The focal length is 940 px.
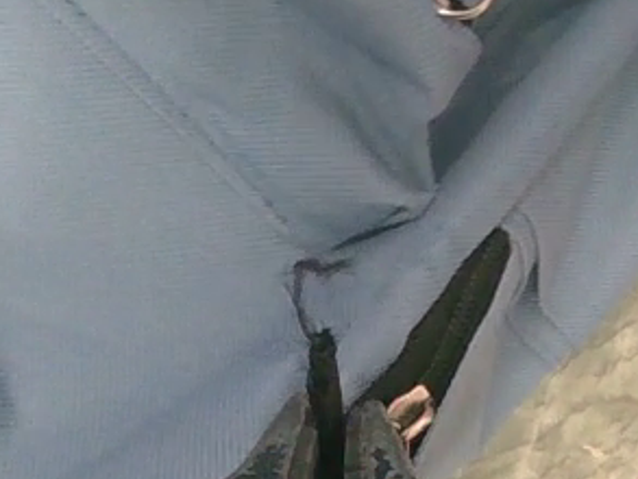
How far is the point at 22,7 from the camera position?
0.182 m

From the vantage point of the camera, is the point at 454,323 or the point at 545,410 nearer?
the point at 454,323

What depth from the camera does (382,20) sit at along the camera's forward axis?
0.177 m

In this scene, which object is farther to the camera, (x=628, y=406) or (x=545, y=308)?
(x=628, y=406)

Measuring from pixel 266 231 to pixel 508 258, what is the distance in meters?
0.053

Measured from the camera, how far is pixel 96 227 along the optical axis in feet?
0.631

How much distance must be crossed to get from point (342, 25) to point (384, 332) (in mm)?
60

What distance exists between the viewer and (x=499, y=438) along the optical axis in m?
0.254

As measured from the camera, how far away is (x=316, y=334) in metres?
0.194

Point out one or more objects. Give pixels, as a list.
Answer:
- small metal ring (410, 414)

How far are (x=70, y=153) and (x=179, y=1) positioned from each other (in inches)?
1.43

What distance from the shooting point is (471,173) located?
0.200 m

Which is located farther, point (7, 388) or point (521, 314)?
point (521, 314)

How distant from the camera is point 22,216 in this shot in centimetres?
18.9

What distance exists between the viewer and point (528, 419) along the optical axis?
0.838 ft

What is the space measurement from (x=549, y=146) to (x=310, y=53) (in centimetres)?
5.8

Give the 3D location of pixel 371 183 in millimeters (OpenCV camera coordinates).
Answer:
(11, -11, 194)

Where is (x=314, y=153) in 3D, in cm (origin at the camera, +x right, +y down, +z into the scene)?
(0.0, -1.7, 19.2)
